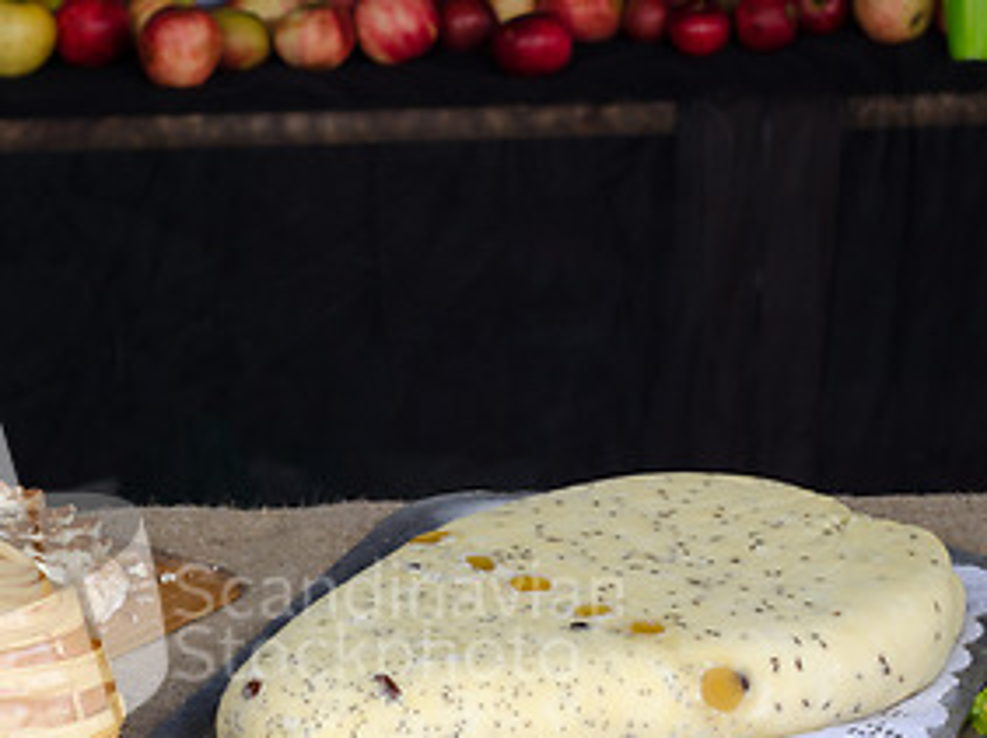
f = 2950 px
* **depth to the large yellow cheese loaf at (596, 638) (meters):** 1.44
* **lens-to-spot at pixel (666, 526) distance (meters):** 1.58
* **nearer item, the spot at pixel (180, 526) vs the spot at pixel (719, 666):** spot at pixel (719, 666)
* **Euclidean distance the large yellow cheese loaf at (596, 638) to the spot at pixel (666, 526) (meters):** 0.16
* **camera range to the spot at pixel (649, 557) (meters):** 1.54
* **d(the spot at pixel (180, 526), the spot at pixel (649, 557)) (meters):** 0.38
